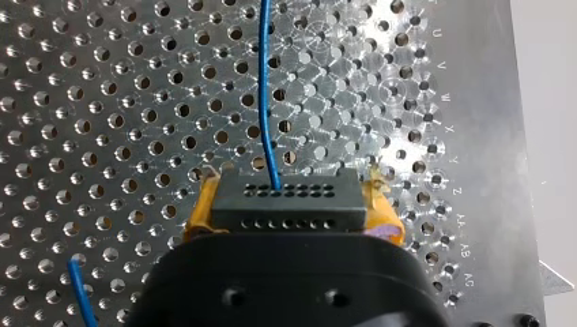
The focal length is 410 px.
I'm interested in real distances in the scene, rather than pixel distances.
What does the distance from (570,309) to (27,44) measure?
0.403m

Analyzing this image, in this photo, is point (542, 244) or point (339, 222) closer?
point (339, 222)

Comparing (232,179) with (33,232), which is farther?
(33,232)

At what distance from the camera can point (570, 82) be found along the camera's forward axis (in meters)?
0.269

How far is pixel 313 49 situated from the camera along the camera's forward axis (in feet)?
0.824

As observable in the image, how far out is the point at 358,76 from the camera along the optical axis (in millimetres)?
254

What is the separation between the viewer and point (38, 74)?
0.243 m

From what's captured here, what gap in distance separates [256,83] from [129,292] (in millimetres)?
153

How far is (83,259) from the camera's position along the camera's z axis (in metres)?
0.255

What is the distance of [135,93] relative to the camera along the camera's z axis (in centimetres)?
24.7

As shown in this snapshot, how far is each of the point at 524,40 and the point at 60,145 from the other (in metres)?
0.298

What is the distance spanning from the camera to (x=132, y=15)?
24.5 cm

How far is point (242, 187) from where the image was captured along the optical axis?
0.378 ft

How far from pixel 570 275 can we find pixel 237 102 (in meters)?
0.264

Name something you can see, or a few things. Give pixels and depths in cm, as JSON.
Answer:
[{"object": "connector", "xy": [285, 203], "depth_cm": 10.8}]

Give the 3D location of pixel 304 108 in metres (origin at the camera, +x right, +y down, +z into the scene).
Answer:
(0.011, -0.037, 0.254)

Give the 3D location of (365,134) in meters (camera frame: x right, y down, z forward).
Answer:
(0.049, -0.022, 0.258)

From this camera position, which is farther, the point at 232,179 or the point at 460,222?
the point at 460,222
